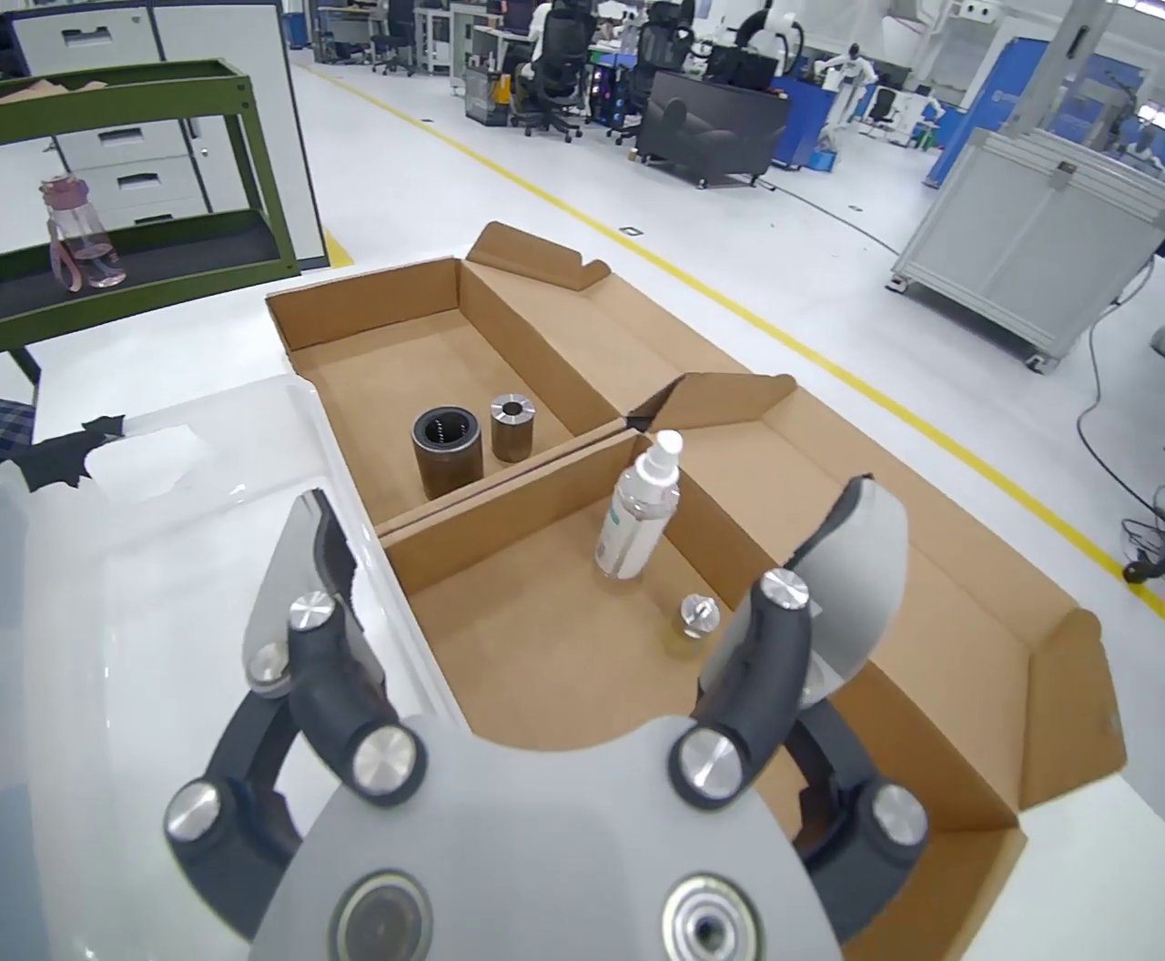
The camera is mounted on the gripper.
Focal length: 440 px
Q1. From this photo, how wide is the white spray bottle?
A1. 0.040 meters

Q2. Tell me the distance between the smaller metal sleeve at (x=511, y=426) and the dark bushing at (x=445, y=450).
A2. 0.072 meters

Q3. Estimate how far from the lens the white spray bottle is.
A3. 0.275 meters

